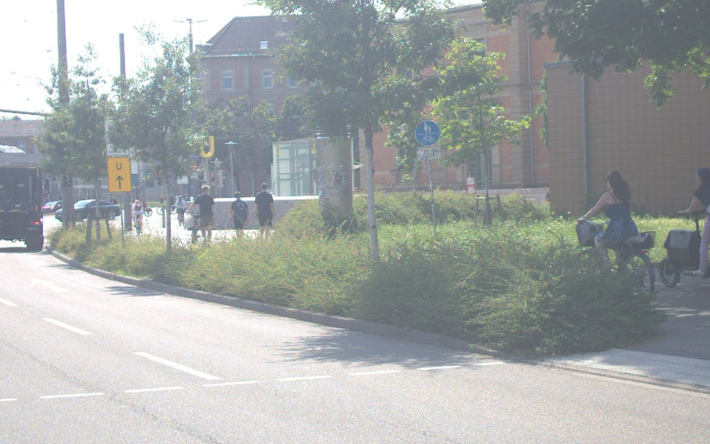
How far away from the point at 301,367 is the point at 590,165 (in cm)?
2834

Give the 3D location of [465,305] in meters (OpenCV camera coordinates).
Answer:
(1.19, 0.89, 15.01)

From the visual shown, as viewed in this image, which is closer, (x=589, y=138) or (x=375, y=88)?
(x=375, y=88)

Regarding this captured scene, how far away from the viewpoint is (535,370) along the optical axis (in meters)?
13.0

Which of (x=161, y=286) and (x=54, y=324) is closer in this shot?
(x=54, y=324)

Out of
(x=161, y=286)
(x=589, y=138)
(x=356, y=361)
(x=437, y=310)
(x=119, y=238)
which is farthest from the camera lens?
(x=589, y=138)

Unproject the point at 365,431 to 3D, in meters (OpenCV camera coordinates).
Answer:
(0.07, 1.43, 9.58)

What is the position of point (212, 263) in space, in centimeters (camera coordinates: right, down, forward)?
(-256, 73, 2503)

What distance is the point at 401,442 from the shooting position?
9.13m

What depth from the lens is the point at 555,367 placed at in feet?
43.2

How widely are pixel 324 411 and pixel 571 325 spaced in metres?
3.85

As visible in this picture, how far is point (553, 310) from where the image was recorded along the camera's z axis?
13851mm

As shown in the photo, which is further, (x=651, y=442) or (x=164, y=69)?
(x=164, y=69)

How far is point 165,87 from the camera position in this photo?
29.4 meters

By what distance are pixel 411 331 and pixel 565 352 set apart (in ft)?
9.11

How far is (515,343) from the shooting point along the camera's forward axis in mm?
13870

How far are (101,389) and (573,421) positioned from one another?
4357 mm

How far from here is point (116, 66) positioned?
35412 millimetres

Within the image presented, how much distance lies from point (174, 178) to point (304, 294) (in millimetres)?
10056

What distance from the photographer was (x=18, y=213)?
5067 cm

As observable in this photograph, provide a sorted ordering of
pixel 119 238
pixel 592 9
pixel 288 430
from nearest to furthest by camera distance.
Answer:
pixel 288 430
pixel 592 9
pixel 119 238

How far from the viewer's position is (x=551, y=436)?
9.43 meters

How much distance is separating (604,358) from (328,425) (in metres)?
4.39
